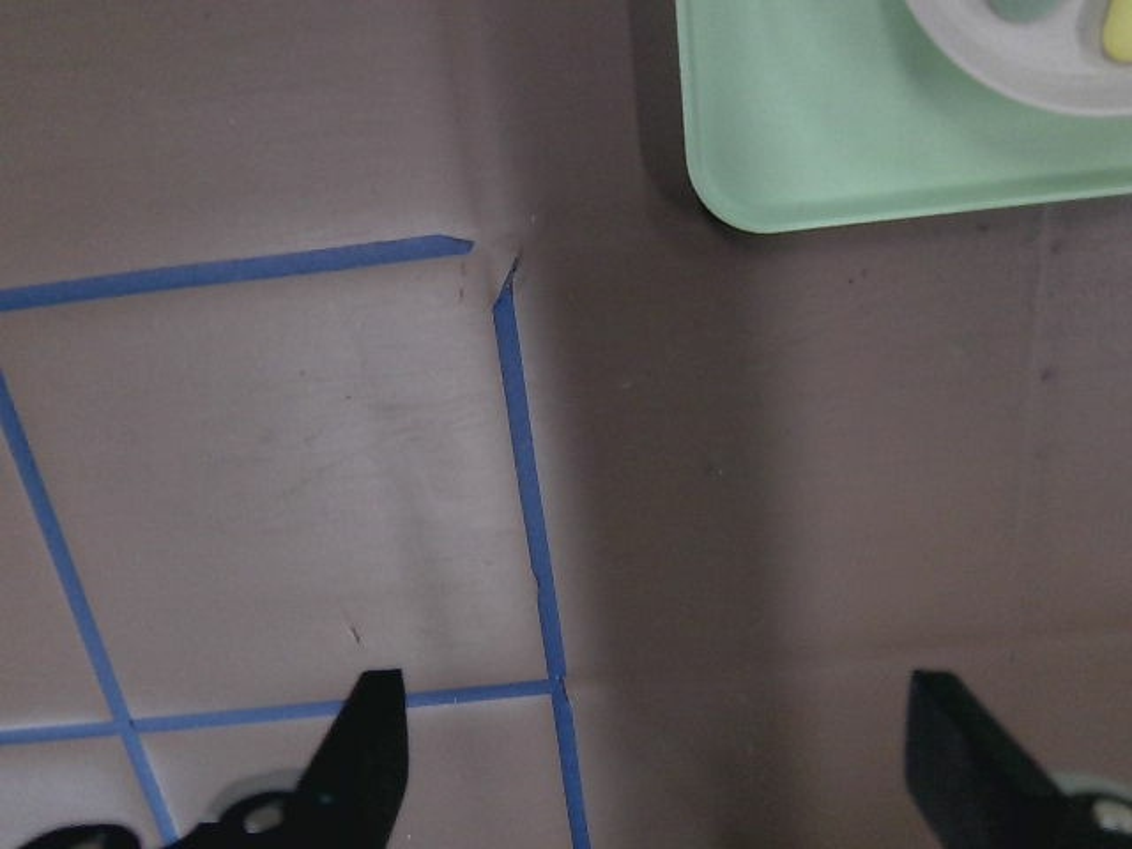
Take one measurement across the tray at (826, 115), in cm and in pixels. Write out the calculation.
Real size ≈ 16.1 cm
Edges: (685, 115), (1065, 115)
Size in pixels = 1065 - 685 = 380 px
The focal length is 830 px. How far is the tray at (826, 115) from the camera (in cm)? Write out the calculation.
Depth = focal length × real size / size in pixels = 830 × 16.1 / 380 = 35.2 cm
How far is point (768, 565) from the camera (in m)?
0.427
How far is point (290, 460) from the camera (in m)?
0.401
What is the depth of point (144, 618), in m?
0.434
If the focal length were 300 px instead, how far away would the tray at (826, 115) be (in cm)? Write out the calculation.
Depth = focal length × real size / size in pixels = 300 × 16.1 / 380 = 12.7 cm
